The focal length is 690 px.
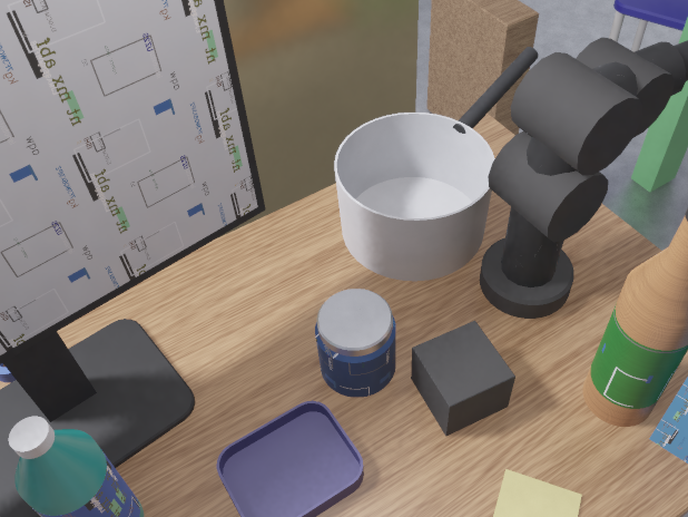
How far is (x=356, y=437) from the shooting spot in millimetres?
744

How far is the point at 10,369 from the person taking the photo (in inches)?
27.03

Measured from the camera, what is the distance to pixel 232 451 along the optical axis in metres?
0.730

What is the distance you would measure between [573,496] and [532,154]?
34.8cm

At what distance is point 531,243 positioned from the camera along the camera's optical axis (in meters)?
0.762

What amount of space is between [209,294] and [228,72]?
0.336 m

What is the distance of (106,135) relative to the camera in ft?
1.938

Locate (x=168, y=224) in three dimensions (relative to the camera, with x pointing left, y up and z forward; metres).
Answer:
(0.174, 0.034, 0.695)

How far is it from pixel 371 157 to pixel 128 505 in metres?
0.531

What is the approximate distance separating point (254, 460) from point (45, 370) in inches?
9.16

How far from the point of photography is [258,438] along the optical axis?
29.28 inches

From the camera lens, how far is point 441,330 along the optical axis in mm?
827

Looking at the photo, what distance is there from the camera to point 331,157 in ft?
4.164

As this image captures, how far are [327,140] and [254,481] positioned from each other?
0.686 meters

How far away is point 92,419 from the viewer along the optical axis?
766mm

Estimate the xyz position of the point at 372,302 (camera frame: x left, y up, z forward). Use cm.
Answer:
(-3.1, -4.7, 73.9)

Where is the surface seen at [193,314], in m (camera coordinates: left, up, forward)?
(0.187, -0.070, 0.864)
